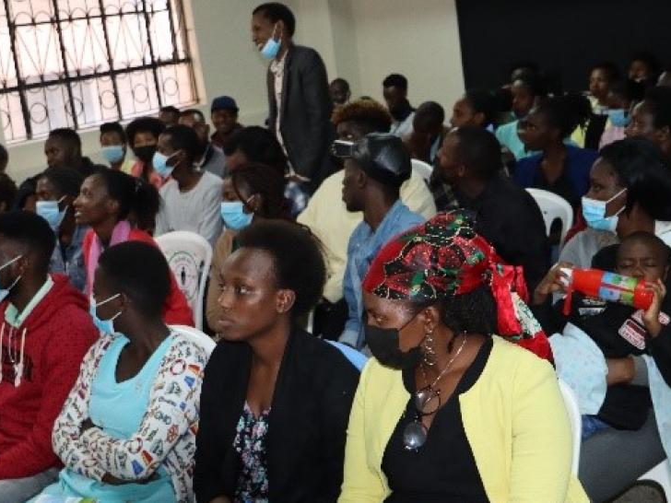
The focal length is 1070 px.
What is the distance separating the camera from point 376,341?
2.03 meters

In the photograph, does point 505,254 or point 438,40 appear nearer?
point 505,254

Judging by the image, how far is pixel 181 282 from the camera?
4.08 meters

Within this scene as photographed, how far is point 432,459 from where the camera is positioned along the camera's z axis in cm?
203

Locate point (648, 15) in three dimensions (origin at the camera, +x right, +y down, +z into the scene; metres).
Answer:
(2.48, -1.87, 8.51)

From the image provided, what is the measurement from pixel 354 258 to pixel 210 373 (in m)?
1.18

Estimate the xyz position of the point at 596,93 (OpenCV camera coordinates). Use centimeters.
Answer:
(176, -107, 724)

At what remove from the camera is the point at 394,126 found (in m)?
8.12

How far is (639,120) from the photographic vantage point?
391 centimetres

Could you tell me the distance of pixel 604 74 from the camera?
724 cm

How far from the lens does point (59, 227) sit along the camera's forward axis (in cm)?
463

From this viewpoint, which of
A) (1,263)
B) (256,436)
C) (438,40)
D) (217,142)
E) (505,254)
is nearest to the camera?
(256,436)

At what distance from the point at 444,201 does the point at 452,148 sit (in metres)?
0.61

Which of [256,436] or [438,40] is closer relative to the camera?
[256,436]

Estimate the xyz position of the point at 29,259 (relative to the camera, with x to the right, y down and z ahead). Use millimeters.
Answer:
(-874, 22, 3047)

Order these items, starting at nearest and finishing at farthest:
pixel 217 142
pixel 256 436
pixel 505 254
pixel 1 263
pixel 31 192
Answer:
1. pixel 256 436
2. pixel 1 263
3. pixel 505 254
4. pixel 31 192
5. pixel 217 142

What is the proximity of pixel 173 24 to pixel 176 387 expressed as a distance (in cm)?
715

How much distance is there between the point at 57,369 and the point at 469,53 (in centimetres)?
738

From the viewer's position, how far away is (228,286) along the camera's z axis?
7.90 feet

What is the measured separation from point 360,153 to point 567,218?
107cm

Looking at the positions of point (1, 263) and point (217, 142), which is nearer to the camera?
point (1, 263)

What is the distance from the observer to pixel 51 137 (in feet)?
21.4

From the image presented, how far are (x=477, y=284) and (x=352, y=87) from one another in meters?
8.50
